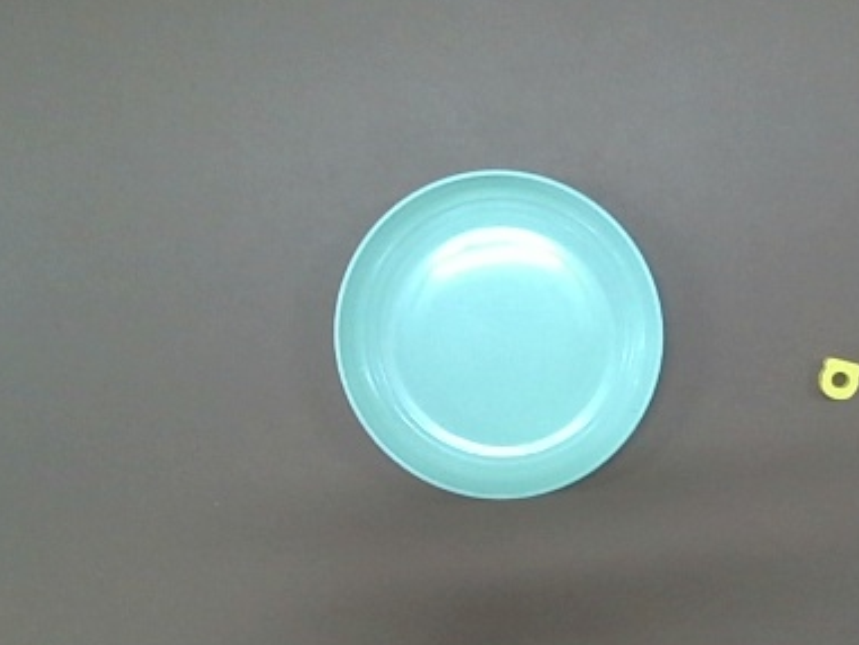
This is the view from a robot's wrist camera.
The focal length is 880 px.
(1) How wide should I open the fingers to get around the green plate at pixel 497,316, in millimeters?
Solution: 197 millimeters or so.
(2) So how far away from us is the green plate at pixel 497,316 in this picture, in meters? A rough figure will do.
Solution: Its depth is about 0.54 meters.
